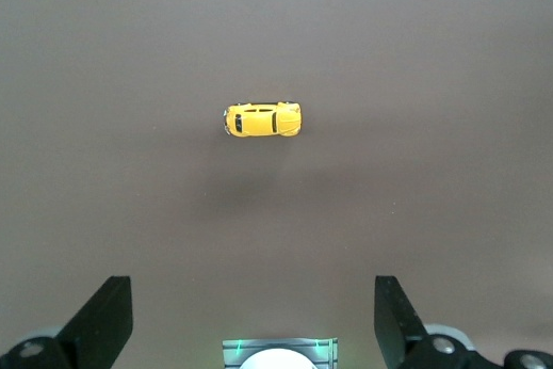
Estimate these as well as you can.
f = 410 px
Q1. What forward advance puts the fingertips level with the yellow beetle car, in mm? Number only.
A1. 413

Q2. in gripper frame, up/down to the yellow beetle car, in mm?
A2. 36 up

